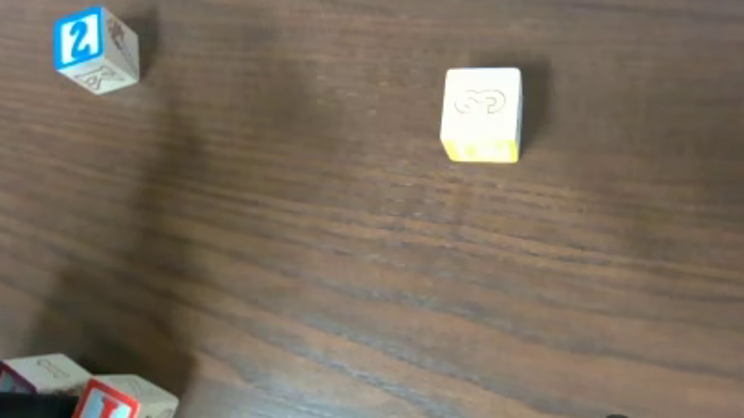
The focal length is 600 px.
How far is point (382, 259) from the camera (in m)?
0.267
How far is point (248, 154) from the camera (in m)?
0.296
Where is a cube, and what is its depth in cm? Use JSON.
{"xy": [482, 90], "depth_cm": 23.7}
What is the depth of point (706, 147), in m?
0.239
